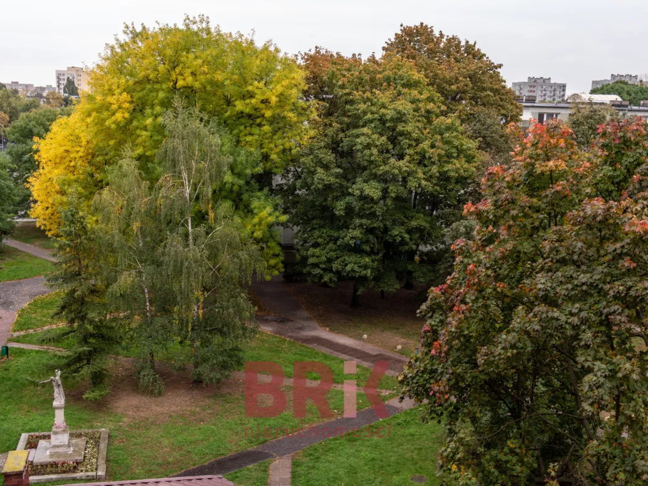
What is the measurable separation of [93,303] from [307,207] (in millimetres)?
11760

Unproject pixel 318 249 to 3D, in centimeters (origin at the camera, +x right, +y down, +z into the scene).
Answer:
(-23, 29, 2566)

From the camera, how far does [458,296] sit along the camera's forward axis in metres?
11.2

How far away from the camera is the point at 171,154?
1785cm

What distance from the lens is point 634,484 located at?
7979 millimetres

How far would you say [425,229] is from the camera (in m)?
26.0

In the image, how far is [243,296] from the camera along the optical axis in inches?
729

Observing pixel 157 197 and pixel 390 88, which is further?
pixel 390 88

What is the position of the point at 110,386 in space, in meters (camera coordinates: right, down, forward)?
(-6.54, 4.41, 19.01)

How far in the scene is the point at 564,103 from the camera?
57731 mm

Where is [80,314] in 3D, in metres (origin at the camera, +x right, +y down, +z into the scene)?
(-6.83, 2.02, 17.43)

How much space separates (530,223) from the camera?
10411 millimetres

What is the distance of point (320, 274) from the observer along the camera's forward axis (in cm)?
2623

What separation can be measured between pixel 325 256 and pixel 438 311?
1352cm

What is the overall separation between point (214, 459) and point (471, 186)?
1578cm

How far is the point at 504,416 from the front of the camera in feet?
36.6

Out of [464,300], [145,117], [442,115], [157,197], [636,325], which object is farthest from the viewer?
[442,115]

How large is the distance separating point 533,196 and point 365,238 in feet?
47.9

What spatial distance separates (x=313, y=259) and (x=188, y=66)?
30.3 ft

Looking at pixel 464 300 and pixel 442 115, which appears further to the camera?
pixel 442 115

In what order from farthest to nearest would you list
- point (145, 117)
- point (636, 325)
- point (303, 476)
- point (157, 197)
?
point (145, 117)
point (157, 197)
point (303, 476)
point (636, 325)

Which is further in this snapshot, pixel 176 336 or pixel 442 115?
pixel 442 115

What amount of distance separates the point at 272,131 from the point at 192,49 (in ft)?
15.0
